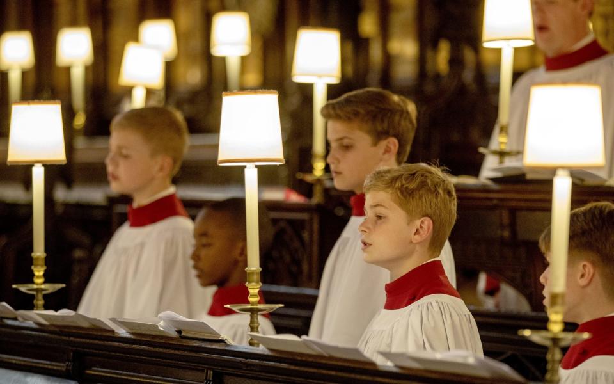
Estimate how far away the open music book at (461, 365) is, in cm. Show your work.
Opposite edges: (378, 353), (516, 372)
Physical size ≈ 34.7 cm
Size in the image = √((516 - 378)² + (372 - 353)²) = 139 px
Focal length ≈ 1910 px
Distance from the camera = focal length × physical size / size in the image = 1910 × 34.7 / 139 = 476.8 cm
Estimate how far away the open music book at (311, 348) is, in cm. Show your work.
Opposite edges: (251, 337), (362, 352)
Physical size ≈ 31.7 cm
Size in the image = √((362 - 251)² + (352 - 337)²) = 112 px
Distance from the camera = focal length × physical size / size in the image = 1910 × 31.7 / 112 = 540.6 cm
